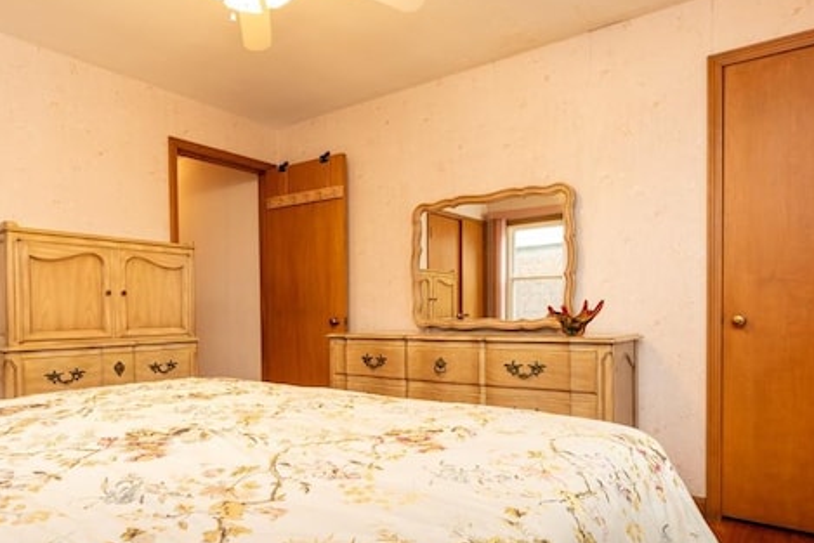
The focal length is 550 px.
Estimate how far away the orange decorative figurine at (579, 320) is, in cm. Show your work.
Edges: (548, 314), (604, 305)
Real size ~ 27.8 cm
Size in the image = sqrt((604 - 548)**2 + (314 - 305)**2) = 57 px
Depth = focal length * real size / size in the image = 550 * 27.8 / 57 = 268.2 cm
